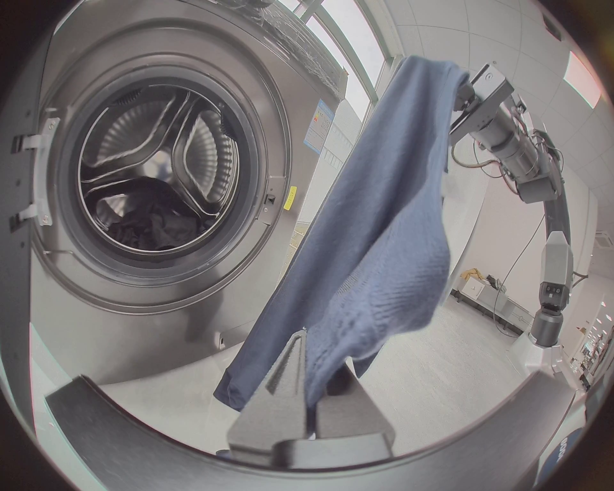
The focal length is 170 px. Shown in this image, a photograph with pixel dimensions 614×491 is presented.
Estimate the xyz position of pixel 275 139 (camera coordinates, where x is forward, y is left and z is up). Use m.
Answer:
(0.273, 0.059, 0.194)

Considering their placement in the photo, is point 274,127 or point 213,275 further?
point 213,275

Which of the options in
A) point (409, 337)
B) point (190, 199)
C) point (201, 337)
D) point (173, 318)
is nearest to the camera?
point (173, 318)

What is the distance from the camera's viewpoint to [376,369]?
1.722ft

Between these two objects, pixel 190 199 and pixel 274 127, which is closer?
pixel 274 127

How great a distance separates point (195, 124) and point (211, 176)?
0.173 meters

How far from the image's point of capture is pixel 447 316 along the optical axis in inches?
46.12

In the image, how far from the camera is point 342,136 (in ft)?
5.191

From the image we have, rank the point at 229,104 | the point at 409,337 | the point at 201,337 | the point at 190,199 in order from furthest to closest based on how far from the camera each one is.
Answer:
the point at 409,337 > the point at 190,199 > the point at 201,337 > the point at 229,104

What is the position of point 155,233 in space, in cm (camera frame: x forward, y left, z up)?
(25.4, 29.5, 2.2)

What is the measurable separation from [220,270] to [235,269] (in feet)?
0.110

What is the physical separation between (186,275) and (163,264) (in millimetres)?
49

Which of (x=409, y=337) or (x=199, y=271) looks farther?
(x=409, y=337)

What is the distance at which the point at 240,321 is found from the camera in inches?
16.29

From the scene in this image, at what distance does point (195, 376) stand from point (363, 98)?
2.617m

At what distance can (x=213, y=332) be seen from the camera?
354 millimetres

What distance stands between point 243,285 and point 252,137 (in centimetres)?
30.8

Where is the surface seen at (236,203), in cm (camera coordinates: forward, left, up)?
(31.6, 14.4, 8.3)

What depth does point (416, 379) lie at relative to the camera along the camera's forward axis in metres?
0.494

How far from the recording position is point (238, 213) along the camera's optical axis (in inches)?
11.82

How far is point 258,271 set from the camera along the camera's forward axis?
387 millimetres

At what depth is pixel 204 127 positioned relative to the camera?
1.253 ft

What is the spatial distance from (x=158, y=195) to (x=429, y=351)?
133.9cm
